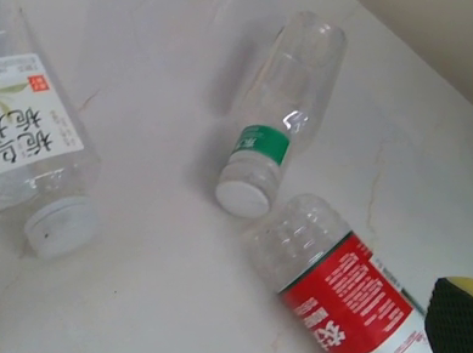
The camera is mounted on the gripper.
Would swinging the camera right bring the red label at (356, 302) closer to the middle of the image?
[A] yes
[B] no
[A] yes
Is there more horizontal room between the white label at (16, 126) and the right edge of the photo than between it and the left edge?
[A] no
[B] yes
[B] yes
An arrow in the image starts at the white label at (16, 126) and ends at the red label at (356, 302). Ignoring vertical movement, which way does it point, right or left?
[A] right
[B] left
[A] right
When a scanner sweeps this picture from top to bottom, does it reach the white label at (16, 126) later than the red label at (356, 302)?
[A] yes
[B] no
[B] no
